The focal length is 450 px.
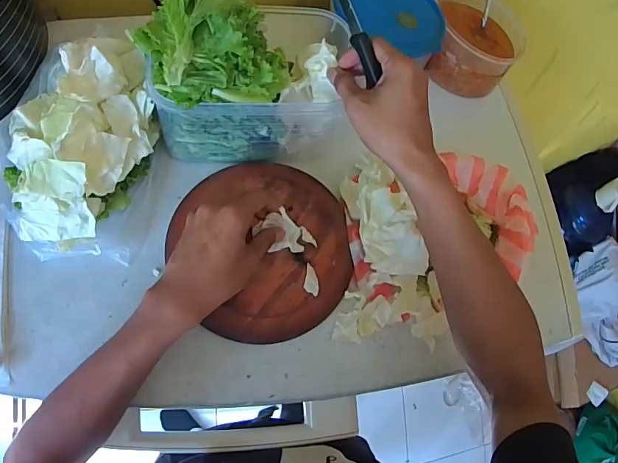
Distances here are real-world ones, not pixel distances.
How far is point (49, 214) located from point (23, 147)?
75 millimetres

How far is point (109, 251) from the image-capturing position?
1.414 ft

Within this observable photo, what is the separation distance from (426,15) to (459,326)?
1.239 feet

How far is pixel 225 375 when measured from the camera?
0.428 m

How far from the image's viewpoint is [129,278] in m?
0.433

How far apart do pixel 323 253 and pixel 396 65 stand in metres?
0.194

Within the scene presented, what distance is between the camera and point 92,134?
37.1 cm

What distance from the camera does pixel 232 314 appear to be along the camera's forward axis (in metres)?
0.425

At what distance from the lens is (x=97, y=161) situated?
37.9 cm

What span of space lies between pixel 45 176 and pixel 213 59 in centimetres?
18.6

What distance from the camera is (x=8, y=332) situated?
1.263ft

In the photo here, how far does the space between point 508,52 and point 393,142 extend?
0.377 m

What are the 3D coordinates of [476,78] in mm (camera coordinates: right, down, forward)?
(235, -195, 562)

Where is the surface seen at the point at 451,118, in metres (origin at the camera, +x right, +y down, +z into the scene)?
(0.215, -0.158, 0.634)

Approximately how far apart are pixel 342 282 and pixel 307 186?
4.21 inches

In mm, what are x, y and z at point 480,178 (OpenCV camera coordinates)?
(203, -54, 505)

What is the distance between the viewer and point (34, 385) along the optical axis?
1.234 ft

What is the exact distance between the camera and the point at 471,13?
1.980 ft
